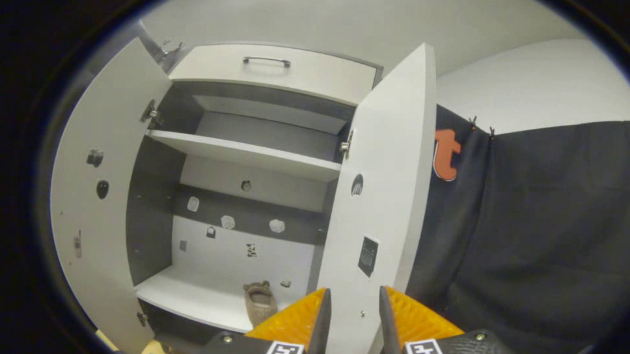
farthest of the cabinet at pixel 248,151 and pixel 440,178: pixel 440,178
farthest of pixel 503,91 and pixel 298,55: pixel 503,91
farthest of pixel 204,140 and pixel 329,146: pixel 329,146
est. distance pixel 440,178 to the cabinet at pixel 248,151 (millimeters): 708
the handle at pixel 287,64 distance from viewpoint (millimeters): 411
